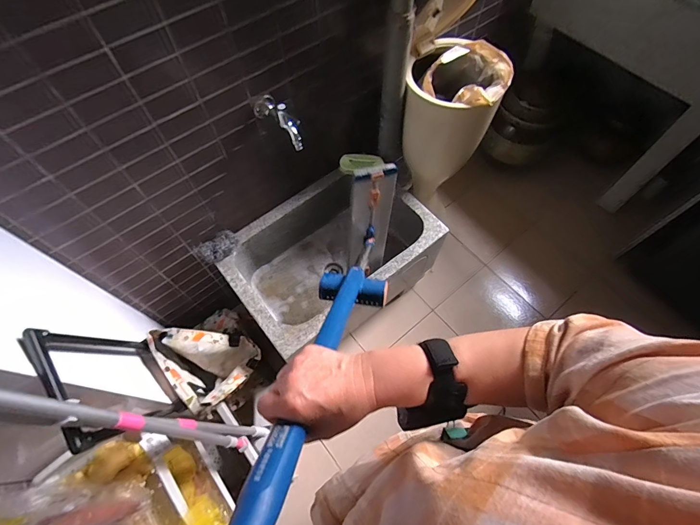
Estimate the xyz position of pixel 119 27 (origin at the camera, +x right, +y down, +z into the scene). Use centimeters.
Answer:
(-34.6, -35.4, 54.1)

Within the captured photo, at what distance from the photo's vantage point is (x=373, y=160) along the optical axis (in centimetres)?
110.3

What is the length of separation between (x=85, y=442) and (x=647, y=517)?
1.897 ft

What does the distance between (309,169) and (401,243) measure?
0.415 m

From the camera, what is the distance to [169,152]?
73.9 cm

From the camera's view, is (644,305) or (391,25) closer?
(391,25)

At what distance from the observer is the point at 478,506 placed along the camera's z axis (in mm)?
193

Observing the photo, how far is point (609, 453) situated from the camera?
0.191m

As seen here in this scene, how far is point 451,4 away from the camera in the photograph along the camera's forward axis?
91.9 centimetres

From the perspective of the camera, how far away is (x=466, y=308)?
1383mm

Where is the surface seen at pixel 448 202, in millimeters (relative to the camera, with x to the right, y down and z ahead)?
(414, -251, 1506)

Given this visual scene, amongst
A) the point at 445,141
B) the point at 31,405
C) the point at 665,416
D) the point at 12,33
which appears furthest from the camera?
the point at 445,141

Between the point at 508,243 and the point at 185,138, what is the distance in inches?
51.80

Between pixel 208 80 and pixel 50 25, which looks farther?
pixel 208 80

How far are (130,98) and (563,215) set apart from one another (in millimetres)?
1597

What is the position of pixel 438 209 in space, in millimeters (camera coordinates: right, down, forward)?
(370, -222, 1501)

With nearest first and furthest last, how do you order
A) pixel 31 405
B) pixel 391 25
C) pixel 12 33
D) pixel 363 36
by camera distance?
pixel 31 405 → pixel 12 33 → pixel 391 25 → pixel 363 36

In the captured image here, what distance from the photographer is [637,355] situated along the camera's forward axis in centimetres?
25.2

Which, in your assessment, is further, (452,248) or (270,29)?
(452,248)

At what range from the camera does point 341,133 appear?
105.8 centimetres

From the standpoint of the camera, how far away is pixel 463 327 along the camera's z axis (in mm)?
1325

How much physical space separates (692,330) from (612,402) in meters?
1.753

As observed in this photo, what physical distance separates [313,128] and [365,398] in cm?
85.1
